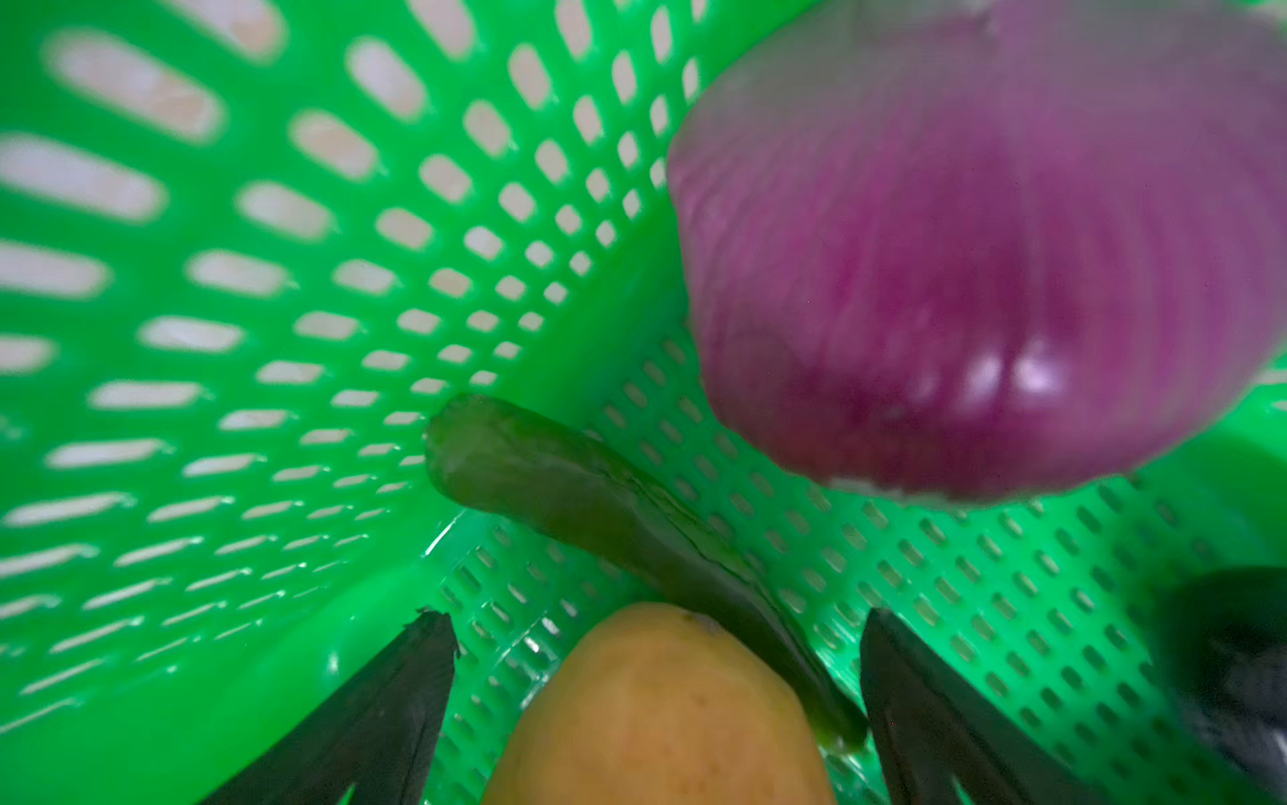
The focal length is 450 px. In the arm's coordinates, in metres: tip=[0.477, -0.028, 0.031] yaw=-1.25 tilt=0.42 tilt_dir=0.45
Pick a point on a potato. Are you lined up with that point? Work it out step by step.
Potato: at (663, 716)
Going straight down, the gripper lands at: (646, 643)
Error right in the image ≈ 0.003 m
Error up in the image ≈ 0.004 m
Image right, in the arm's axes = (cos(yaw), sin(yaw)) = (cos(-1.25), sin(-1.25)) = (0.315, -0.949)
Image up, in the arm's axes = (-sin(yaw), cos(yaw)) = (0.949, 0.315)
Move = error right × image right + error up × image up = 0.003 × (0.315, -0.949) + 0.004 × (0.949, 0.315) = (0.005, -0.002) m
Target = tip + move = (0.477, -0.028) + (0.005, -0.002) = (0.482, -0.030) m
Distance to move = √(0.005² + (-0.002)²) = 0.005 m
Lined up (within 0.02 m)? 0.005 < 0.02, so yes
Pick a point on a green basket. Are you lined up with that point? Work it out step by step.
Green basket: at (337, 210)
Going straight down, the gripper lands at: (646, 643)
Error right in the image ≈ -0.029 m
Error up in the image ≈ 0.070 m
Image right, in the arm's axes = (cos(yaw), sin(yaw)) = (cos(-1.25), sin(-1.25)) = (0.315, -0.949)
Image up, in the arm's axes = (-sin(yaw), cos(yaw)) = (0.949, 0.315)
Move = error right × image right + error up × image up = -0.029 × (0.315, -0.949) + 0.070 × (0.949, 0.315) = (0.057, 0.050) m
Target = tip + move = (0.477, -0.028) + (0.057, 0.050) = (0.534, 0.022) m
Distance to move = √(0.057² + 0.050²) = 0.076 m
Lined up (within 0.02 m)? 0.076 ≥ 0.02, so no
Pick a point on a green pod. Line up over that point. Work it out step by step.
Green pod: at (511, 465)
Going straight down, the gripper lands at: (646, 643)
Error right in the image ≈ -0.026 m
Error up in the image ≈ 0.037 m
Image right, in the arm's axes = (cos(yaw), sin(yaw)) = (cos(-1.25), sin(-1.25)) = (0.315, -0.949)
Image up, in the arm's axes = (-sin(yaw), cos(yaw)) = (0.949, 0.315)
Move = error right × image right + error up × image up = -0.026 × (0.315, -0.949) + 0.037 × (0.949, 0.315) = (0.027, 0.036) m
Target = tip + move = (0.477, -0.028) + (0.027, 0.036) = (0.504, 0.008) m
Distance to move = √(0.027² + 0.036²) = 0.045 m
Lined up before moving (within 0.02 m)? 0.045 ≥ 0.02, so no
